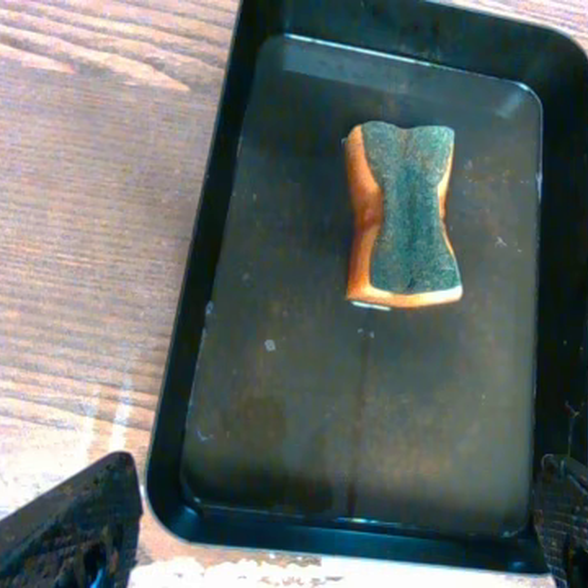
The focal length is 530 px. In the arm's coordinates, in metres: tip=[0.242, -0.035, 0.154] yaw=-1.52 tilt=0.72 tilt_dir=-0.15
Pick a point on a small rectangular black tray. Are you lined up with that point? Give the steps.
Small rectangular black tray: pixel (311, 476)
Where the gripper would land if lowered vertically: (278, 449)
Error right in the picture ≈ 0.015 m
Error up in the picture ≈ -0.012 m
Picture right, in the arm's axes = (cos(yaw), sin(yaw)) = (cos(-1.52), sin(-1.52)) = (0.051, -0.999)
Picture up, in the arm's axes = (-sin(yaw), cos(yaw)) = (0.999, 0.051)
Move = error right * picture right + error up * picture up = 0.015 * (0.051, -0.999) + (-0.012) * (0.999, 0.051) = (-0.011, -0.016) m
Goal = tip + move = (0.242, -0.035) + (-0.011, -0.016) = (0.231, -0.051) m
Distance to move = sqrt((-0.011)^2 + (-0.016)^2) = 0.019 m
Lined up (within 0.02 m)? 0.019 < 0.02, so yes
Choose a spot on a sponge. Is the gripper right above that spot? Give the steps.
Sponge: pixel (405, 276)
Where the gripper would land if lowered vertically: (278, 449)
Error right in the picture ≈ 0.055 m
Error up in the picture ≈ 0.079 m
Picture right, in the arm's axes = (cos(yaw), sin(yaw)) = (cos(-1.52), sin(-1.52)) = (0.051, -0.999)
Picture up, in the arm's axes = (-sin(yaw), cos(yaw)) = (0.999, 0.051)
Move = error right * picture right + error up * picture up = 0.055 * (0.051, -0.999) + 0.079 * (0.999, 0.051) = (0.082, -0.051) m
Goal = tip + move = (0.242, -0.035) + (0.082, -0.051) = (0.324, -0.086) m
Distance to move = sqrt(0.082^2 + (-0.051)^2) = 0.097 m
Lined up (within 0.02 m)? 0.097 >= 0.02, so no
